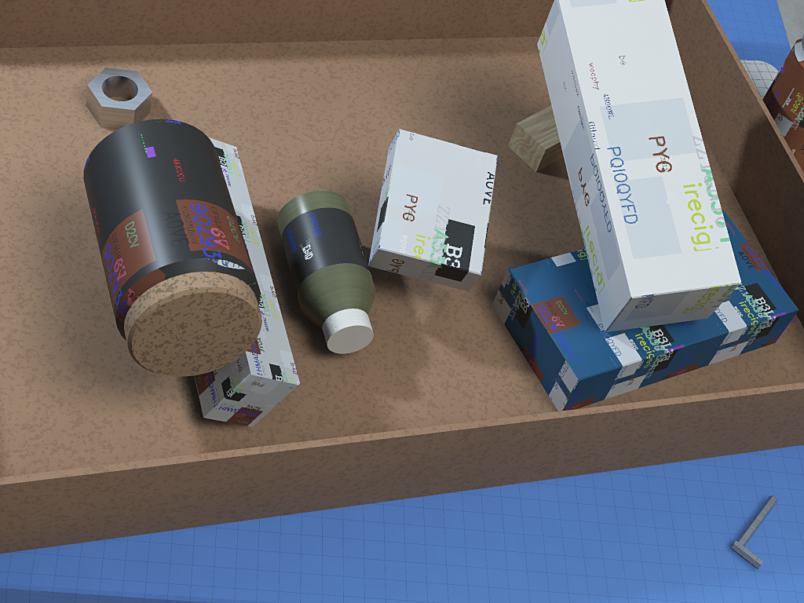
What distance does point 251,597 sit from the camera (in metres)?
0.795

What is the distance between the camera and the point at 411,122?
1052 mm

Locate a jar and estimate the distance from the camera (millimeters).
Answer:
[172, 248], 766 millimeters

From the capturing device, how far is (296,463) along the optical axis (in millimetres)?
784

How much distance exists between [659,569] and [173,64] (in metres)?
0.497

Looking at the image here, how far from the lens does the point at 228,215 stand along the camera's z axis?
806 mm

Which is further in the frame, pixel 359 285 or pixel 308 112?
pixel 308 112

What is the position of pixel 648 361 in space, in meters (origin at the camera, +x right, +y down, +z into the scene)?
(0.159, 0.039, 0.913)

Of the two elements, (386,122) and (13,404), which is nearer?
(13,404)

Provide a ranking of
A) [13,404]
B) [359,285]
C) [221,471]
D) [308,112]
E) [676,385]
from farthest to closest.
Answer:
[308,112] > [676,385] > [359,285] > [13,404] > [221,471]

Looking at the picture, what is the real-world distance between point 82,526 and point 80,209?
0.244 m

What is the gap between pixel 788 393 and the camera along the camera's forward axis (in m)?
0.879

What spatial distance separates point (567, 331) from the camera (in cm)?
90.7

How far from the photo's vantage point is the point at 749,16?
1.231m

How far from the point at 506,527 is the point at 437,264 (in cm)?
16.9

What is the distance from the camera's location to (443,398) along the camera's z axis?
90.3 centimetres

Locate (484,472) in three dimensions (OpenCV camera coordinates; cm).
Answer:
(5.0, 10.3, 85.5)

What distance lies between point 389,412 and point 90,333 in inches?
7.56
